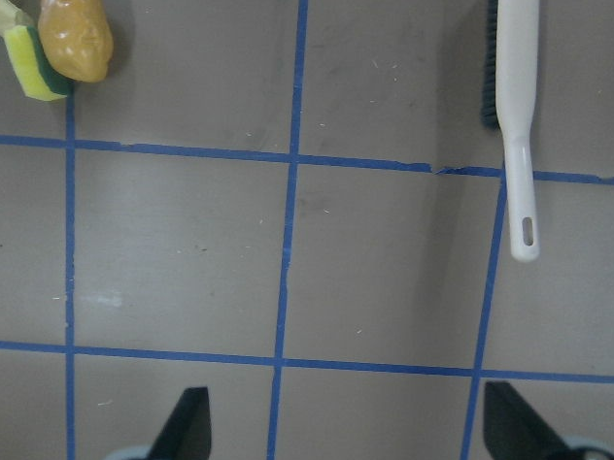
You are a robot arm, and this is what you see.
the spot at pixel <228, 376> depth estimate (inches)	21.1
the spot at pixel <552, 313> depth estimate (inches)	20.7
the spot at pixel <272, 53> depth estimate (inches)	18.9
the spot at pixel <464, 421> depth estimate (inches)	21.5
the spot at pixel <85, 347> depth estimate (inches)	20.8
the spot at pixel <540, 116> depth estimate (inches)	19.4
